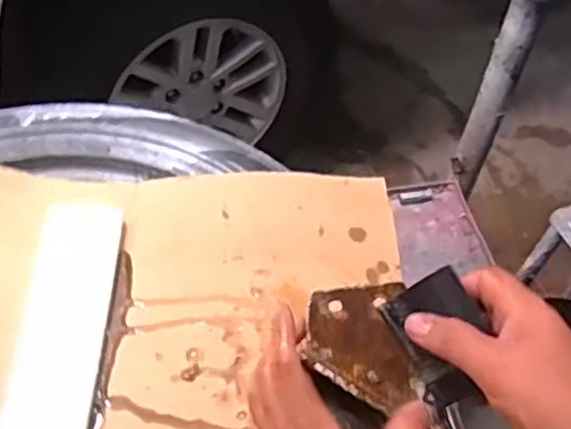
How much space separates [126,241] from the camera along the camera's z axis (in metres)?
0.729

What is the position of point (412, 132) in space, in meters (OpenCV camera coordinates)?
(0.436, -0.284, 2.458)

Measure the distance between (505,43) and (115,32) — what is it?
30.27 inches

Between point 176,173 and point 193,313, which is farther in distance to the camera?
point 176,173

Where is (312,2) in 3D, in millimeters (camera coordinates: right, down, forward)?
(62, -502, 1672)

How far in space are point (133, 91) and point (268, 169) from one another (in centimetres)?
85.7

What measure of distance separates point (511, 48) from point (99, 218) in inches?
35.12

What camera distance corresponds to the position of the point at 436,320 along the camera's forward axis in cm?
42.0

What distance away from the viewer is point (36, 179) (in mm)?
766

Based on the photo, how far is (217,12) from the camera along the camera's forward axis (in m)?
1.539

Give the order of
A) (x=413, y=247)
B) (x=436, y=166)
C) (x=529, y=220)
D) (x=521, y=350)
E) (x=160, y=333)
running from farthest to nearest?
(x=436, y=166), (x=529, y=220), (x=413, y=247), (x=160, y=333), (x=521, y=350)

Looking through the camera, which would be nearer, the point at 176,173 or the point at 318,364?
the point at 318,364

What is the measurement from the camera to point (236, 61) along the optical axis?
1668 millimetres

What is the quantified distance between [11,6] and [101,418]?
3.088ft

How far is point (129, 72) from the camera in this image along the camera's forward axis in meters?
1.518

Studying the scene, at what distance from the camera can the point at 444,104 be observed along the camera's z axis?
2439mm

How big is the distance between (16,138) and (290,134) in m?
1.158

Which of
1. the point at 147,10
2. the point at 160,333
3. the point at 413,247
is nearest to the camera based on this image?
the point at 160,333

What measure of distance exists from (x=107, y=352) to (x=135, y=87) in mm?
1019

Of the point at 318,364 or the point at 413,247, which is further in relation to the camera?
the point at 413,247

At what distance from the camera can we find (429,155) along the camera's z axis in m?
2.195

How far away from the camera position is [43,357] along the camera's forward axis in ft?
2.055

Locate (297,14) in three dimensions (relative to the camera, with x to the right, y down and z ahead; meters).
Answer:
(0.026, -0.466, 1.648)
